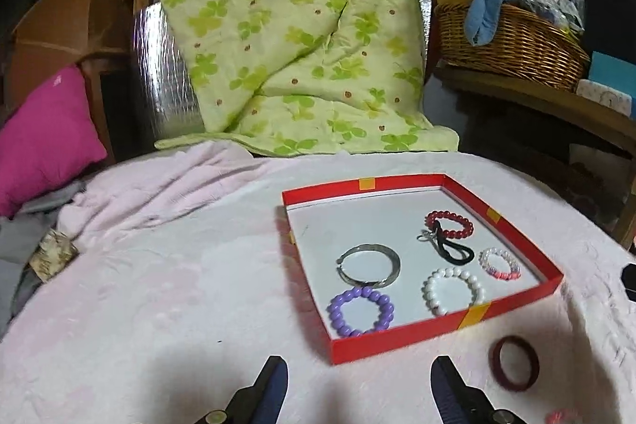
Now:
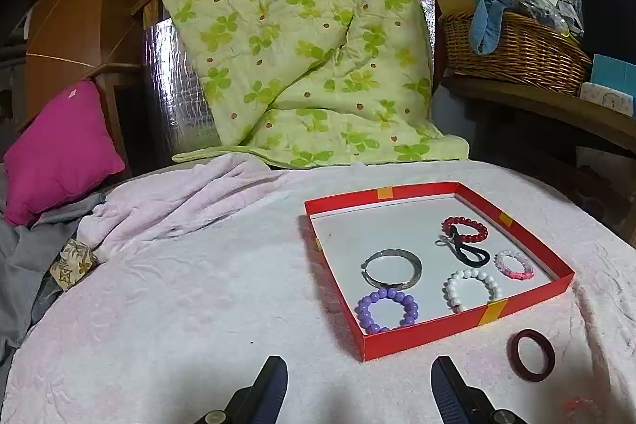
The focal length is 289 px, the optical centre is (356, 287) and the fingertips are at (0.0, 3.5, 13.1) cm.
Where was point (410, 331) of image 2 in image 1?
[384, 335]
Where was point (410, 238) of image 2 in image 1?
[390, 232]
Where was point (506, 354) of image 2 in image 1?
[487, 361]
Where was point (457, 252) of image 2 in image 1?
[440, 249]
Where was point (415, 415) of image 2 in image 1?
[387, 423]
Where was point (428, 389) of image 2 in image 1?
[401, 397]
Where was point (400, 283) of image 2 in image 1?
[376, 281]
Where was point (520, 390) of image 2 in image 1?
[501, 399]
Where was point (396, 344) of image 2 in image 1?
[368, 348]
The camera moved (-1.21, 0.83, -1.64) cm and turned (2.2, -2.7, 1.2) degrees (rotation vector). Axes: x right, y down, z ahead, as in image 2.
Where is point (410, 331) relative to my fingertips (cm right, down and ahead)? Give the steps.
Same point in image 1: (384, 335)
Lens distortion: small
Without the rotation = (384, 335) rotated by (-2.2, 2.7, -1.2) degrees = (399, 346)
Shift in y = 346 − 331 = 15 px
Pixels from centre = 346 − 287 = 59 px
Depth = (focal length × move down − pixels from centre × move ahead) ÷ shift = (289 × 0.83 − 59 × (-1.64)) ÷ 15 = (239.87 − (-96.76)) ÷ 15 = 336.63 ÷ 15 = 22.4 cm
Right of the camera = (x − centre x) × depth ÷ focal length = (410 − 356) × 22.4 ÷ 289 = 4.2 cm
Down from the camera = (y − centre y) × depth ÷ focal length = (331 − 287) × 22.4 ÷ 289 = 3.4 cm
Offset = (right, down, depth) − fingertips = (4.2, 3.4, 22.4) − (0.0, 3.5, 13.1) = (4.2, -0.1, 9.3) cm
Is that point where the fingertips would close? no
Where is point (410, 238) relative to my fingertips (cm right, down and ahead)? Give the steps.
Same point in image 1: (390, 232)
Lens distortion: small
Without the rotation = (390, 232) rotated by (-2.2, 2.7, -1.2) degrees = (403, 242)
Shift in x = 403 − 410 = -7 px, too small to triangulate
Estimated depth ≈ 35.8 cm
Right of the camera ≈ 6.8 cm
Down from the camera ≈ -6.2 cm
Offset = (right, down, depth) − fingertips = (6.8, -6.2, 35.8) − (0.0, 3.5, 13.1) = (6.8, -9.7, 22.7) cm
Is that point where the fingertips would close? no
